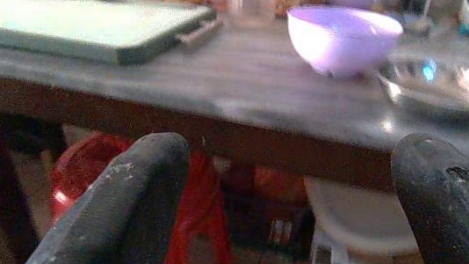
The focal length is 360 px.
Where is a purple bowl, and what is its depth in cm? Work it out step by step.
Position in the image: (343, 42)
Endpoints: (291, 37), (393, 46)
Size in the image = √((393 − 291)² + (46 − 37)²) = 102 px
True size ≈ 11.4 cm
Depth = focal length × true size / size in the image = 360 × 11.4 / 102 = 40.2 cm
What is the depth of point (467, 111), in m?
0.310
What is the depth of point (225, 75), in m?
0.393
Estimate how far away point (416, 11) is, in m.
0.769
